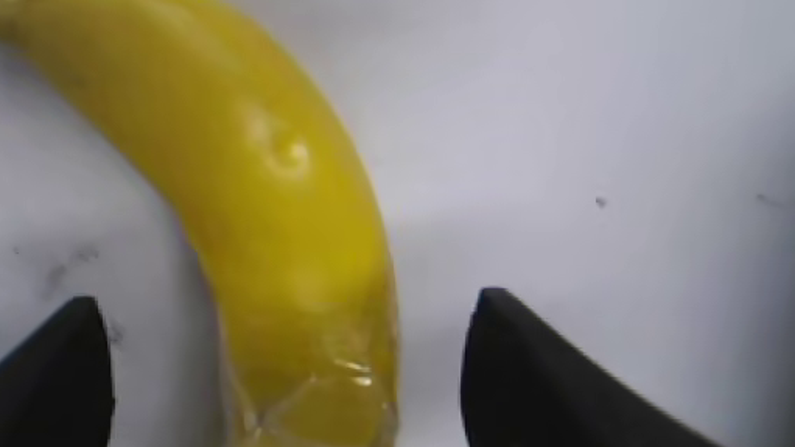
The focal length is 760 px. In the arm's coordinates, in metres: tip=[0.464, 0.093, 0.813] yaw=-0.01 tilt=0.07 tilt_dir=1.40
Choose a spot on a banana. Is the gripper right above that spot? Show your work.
Banana: at (268, 245)
Spot straight below the gripper: (293, 359)
Gap right in the image ≈ -0.004 m
Gap up in the image ≈ 0.024 m
Image right, in the arm's axes = (cos(yaw), sin(yaw)) = (cos(-0.01), sin(-0.01)) = (1.000, -0.010)
Image up, in the arm's axes = (-sin(yaw), cos(yaw)) = (0.010, 1.000)
Move = gap right · image right + gap up · image up = -0.004 · (1.000, -0.010) + 0.024 · (0.010, 1.000) = (-0.004, 0.024) m
Target = tip + move = (0.464, 0.093) + (-0.004, 0.024) = (0.460, 0.117) m
Distance to move = √((-0.004)² + 0.024²) = 0.024 m
Lined up (within 0.02 m)? 0.024 ≥ 0.02, so no
